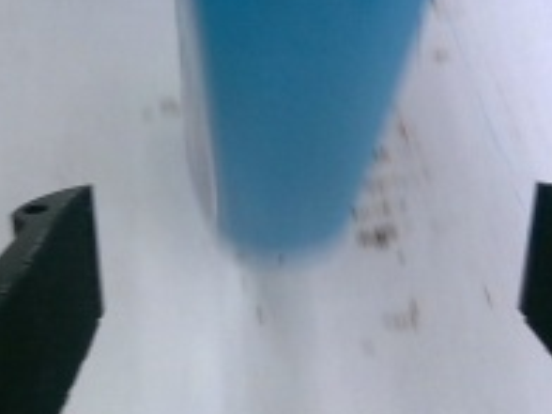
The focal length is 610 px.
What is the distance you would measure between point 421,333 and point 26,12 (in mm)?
220

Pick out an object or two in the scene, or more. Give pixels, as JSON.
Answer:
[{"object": "bottle", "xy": [305, 32]}]

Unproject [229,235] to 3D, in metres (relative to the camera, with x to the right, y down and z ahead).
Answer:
(-0.018, 0.011, 0.234)

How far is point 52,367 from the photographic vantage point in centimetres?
8.2

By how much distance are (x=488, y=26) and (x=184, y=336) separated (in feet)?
0.650

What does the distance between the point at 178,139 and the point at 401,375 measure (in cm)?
12.6

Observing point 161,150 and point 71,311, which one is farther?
point 161,150

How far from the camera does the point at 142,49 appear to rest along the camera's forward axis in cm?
26.8

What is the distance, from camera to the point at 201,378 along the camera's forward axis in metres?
0.218

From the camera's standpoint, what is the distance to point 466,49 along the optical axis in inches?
11.09

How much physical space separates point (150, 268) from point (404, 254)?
0.098 metres

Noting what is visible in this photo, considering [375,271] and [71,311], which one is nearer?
[71,311]

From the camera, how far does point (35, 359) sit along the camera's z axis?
78 mm

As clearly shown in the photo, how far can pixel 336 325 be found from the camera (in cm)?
23.0

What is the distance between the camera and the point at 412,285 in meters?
0.237

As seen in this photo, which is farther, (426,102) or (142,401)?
(426,102)

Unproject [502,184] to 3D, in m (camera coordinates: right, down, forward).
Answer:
(0.093, -0.009, 0.257)

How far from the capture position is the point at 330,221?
0.742ft
